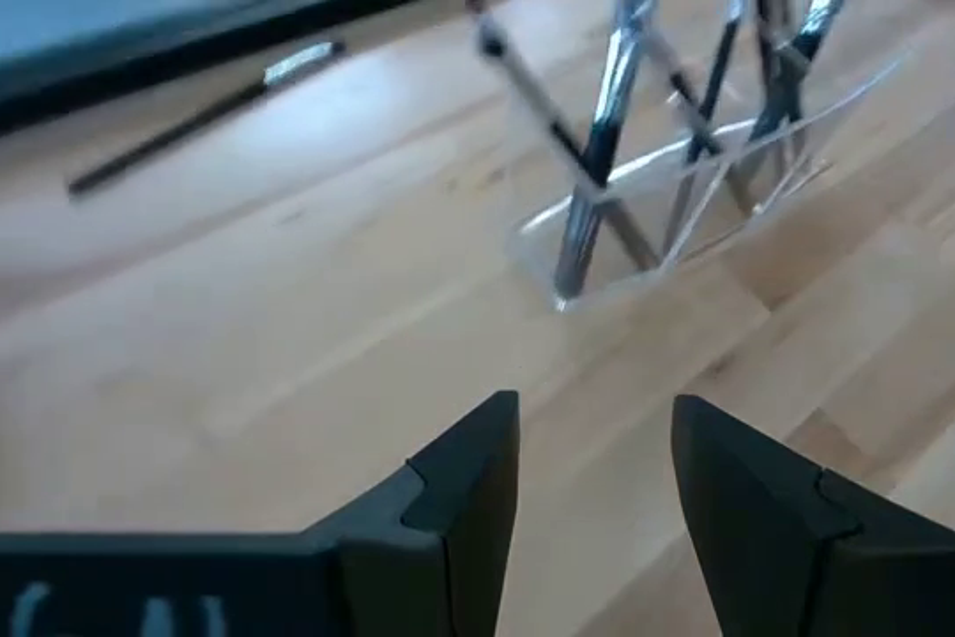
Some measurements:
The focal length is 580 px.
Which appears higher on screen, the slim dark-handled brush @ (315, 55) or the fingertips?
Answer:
the slim dark-handled brush @ (315, 55)
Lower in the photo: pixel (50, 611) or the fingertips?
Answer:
pixel (50, 611)
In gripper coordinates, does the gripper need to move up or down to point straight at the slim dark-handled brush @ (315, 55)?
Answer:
up
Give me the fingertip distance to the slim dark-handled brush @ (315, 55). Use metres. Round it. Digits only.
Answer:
0.29
